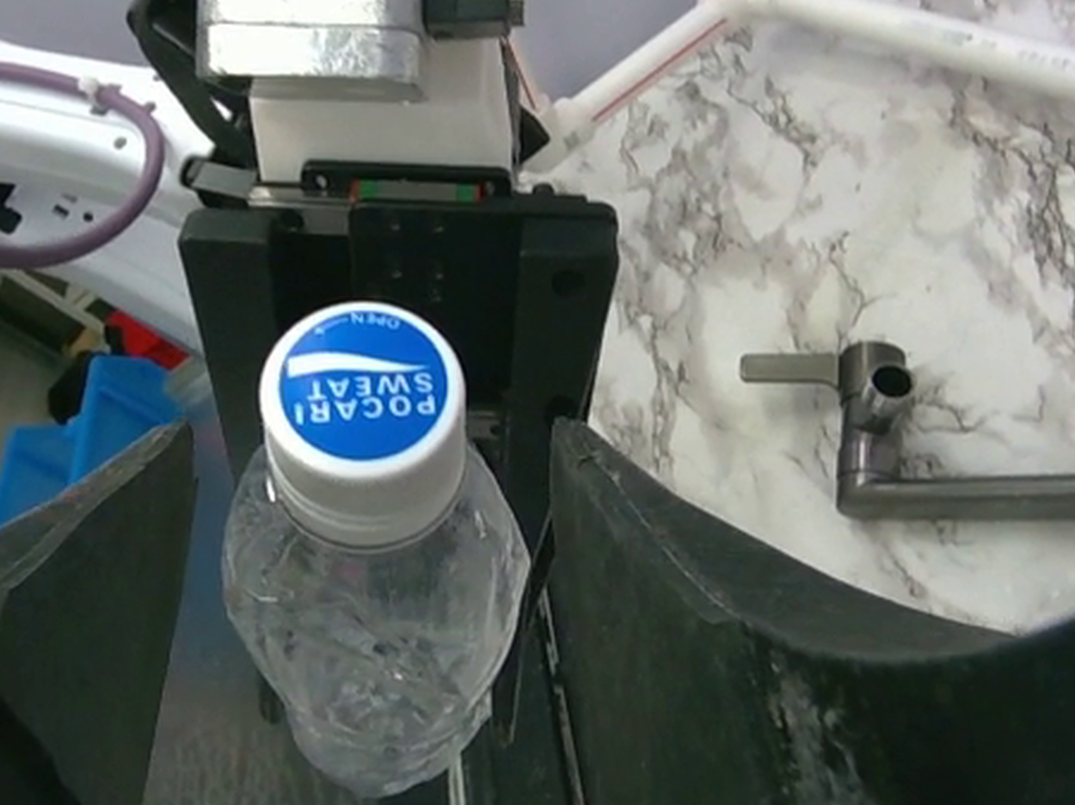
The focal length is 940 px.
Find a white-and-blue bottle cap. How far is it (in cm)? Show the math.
Position in the image: (364, 392)
Opposite edges: (363, 302), (363, 545)
Size in the image = 545 - 302 = 243 px
Real size ≈ 3.7 cm
Distance from the camera = focal length * real size / size in the image = 940 * 3.7 / 243 = 14.3 cm
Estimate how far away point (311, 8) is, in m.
0.168
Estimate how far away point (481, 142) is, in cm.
21.1
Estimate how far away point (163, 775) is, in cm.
69.6
